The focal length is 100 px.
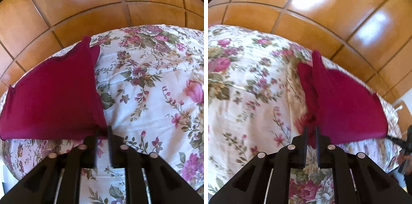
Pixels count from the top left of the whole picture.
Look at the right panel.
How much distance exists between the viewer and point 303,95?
223mm

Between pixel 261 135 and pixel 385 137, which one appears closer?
pixel 261 135

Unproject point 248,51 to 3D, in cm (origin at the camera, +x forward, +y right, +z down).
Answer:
(20.4, -17.4, -14.2)

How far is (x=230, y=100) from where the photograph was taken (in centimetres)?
11.7

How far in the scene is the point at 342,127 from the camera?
199 mm

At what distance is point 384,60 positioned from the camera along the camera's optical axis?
52.9 cm

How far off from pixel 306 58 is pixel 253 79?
0.225 m

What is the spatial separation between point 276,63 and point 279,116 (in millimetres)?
161

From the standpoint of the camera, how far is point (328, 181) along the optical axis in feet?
0.407

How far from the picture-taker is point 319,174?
0.126 meters

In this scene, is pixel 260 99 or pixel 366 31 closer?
pixel 260 99

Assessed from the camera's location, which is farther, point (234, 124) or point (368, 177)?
point (234, 124)

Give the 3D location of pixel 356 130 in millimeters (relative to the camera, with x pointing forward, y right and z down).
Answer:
(219, 119, 72)

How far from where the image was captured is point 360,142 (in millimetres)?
226

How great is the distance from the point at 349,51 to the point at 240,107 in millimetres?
620

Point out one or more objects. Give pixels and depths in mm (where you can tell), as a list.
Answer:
- floral bedspread (233,94): 127 mm
- crimson garment (343,102)

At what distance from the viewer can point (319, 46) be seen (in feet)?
1.613

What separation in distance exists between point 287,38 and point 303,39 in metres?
0.091
